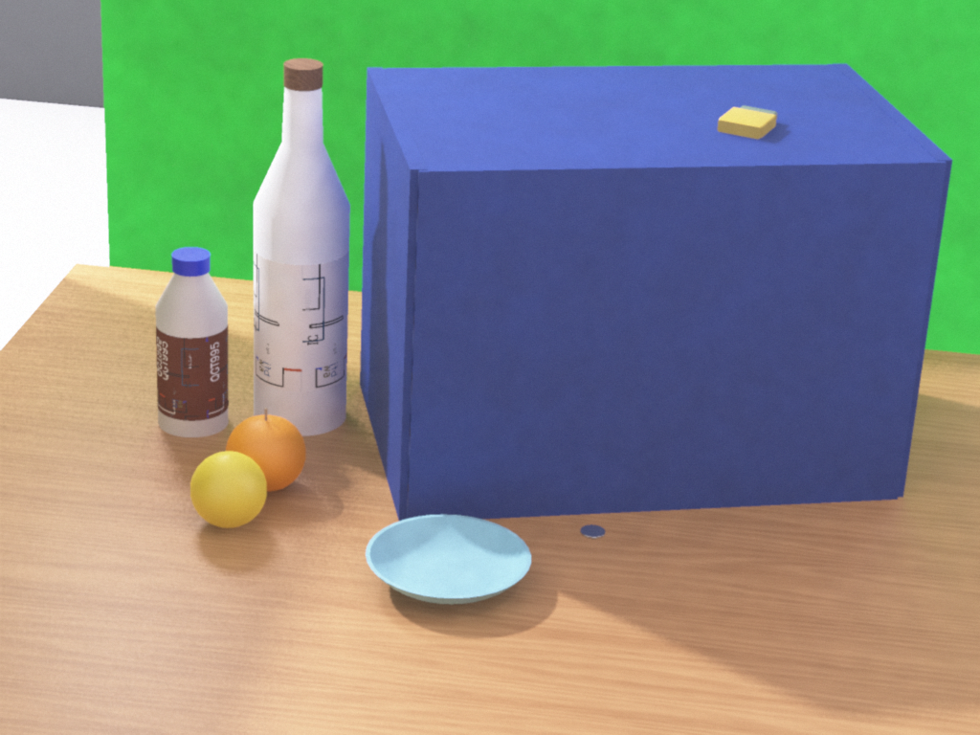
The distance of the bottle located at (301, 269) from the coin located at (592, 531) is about one foot.
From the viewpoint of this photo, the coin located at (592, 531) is five feet away.
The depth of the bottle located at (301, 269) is five feet.
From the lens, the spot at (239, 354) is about six feet away.
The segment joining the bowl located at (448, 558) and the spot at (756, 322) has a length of one foot.
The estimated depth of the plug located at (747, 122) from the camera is five feet.
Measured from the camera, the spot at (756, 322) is five feet away.
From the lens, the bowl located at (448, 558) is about five feet away.
